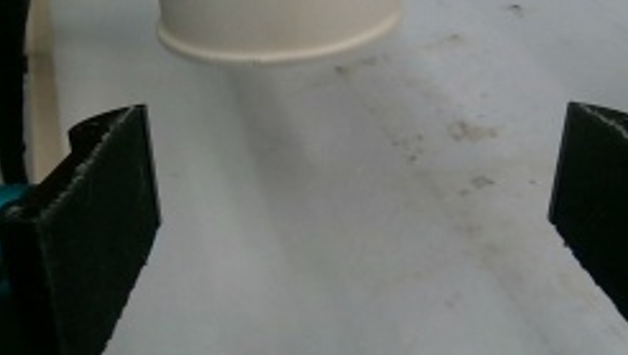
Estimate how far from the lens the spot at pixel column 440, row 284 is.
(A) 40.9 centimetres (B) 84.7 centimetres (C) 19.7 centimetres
C
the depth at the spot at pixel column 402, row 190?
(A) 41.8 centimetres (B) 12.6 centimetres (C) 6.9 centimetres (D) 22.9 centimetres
D
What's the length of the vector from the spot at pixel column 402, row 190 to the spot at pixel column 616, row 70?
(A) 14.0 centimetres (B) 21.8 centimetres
A
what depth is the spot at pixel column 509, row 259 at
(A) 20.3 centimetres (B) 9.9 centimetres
A
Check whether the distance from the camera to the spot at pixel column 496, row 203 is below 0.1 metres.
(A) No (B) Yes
A
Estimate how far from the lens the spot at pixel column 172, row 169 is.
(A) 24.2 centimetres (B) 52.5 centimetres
A
